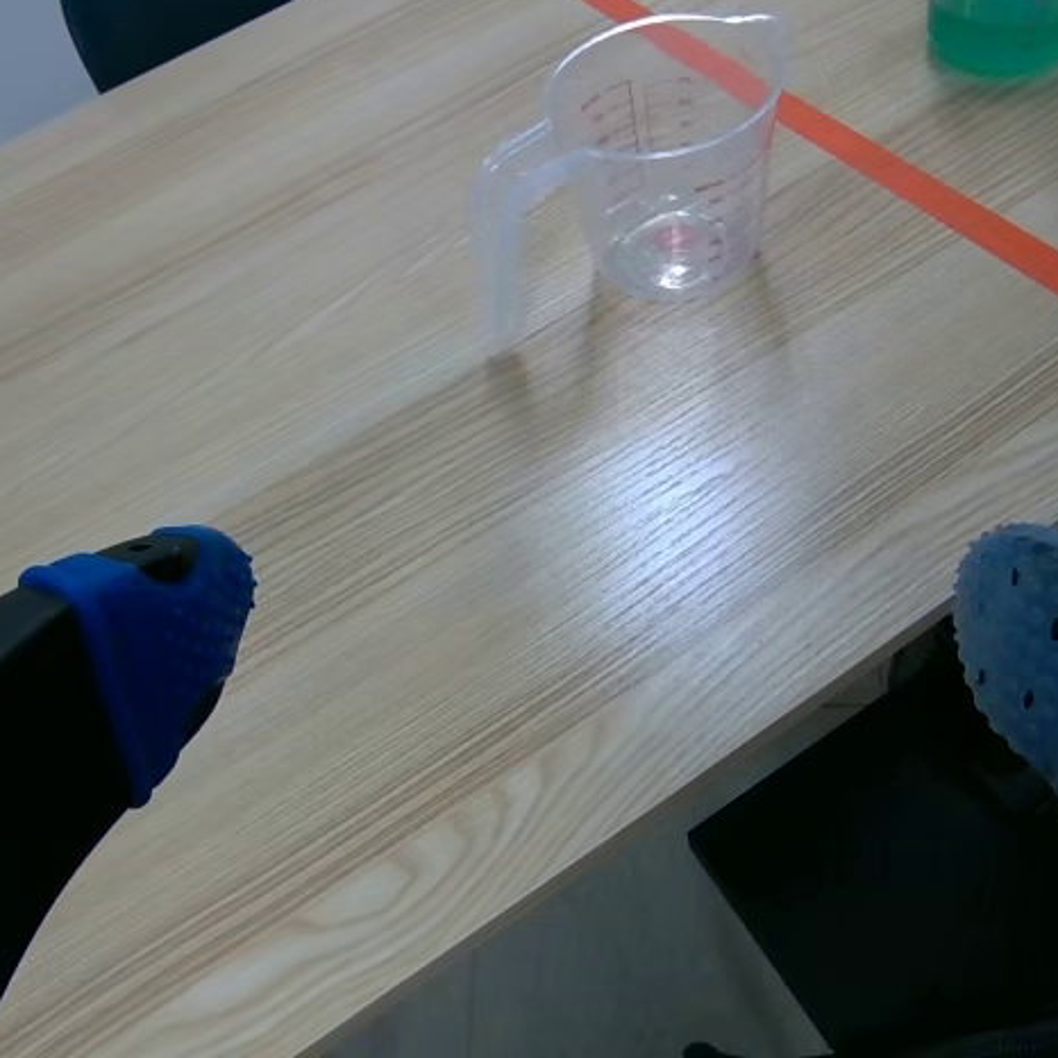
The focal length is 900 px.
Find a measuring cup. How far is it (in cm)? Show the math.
Position in the image: (659, 155)
Opposite edges: (473, 211), (771, 130)
Apparent size = sqrt((771 - 473)**2 + (211 - 130)**2) = 309 px
Physical size ~ 11.6 cm
Distance = focal length * physical size / apparent size = 900 * 11.6 / 309 = 33.8 cm
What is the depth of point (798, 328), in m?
0.373
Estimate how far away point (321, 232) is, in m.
0.469
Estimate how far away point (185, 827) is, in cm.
30.4
